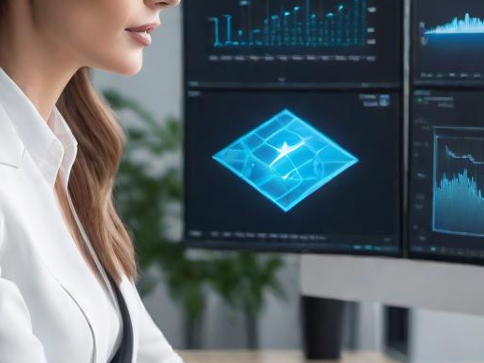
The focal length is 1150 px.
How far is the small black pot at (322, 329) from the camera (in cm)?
195.8
